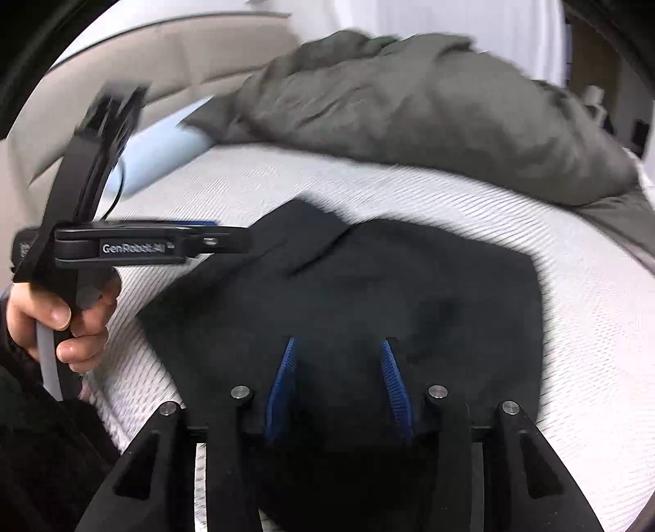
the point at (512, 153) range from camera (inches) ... 11.8
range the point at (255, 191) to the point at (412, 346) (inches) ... 14.2
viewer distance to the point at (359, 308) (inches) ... 7.7
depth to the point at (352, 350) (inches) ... 6.8
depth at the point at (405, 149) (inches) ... 15.9
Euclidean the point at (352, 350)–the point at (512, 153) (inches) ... 15.8
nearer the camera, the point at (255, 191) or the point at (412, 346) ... point at (412, 346)
